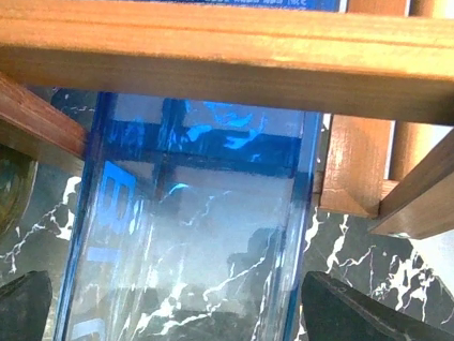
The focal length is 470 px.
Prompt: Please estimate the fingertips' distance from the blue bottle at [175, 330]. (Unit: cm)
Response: The gap from the gripper tips to the blue bottle at [175, 330] is around 2.7 cm.

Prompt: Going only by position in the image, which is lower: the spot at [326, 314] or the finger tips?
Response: The spot at [326, 314] is lower in the image.

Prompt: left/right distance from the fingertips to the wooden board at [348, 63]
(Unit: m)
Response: To line the gripper up with the wooden board at [348, 63], it needs to move 0.026 m right.

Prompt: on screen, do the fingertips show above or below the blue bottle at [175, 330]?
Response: In the image, the fingertips are above the blue bottle at [175, 330].

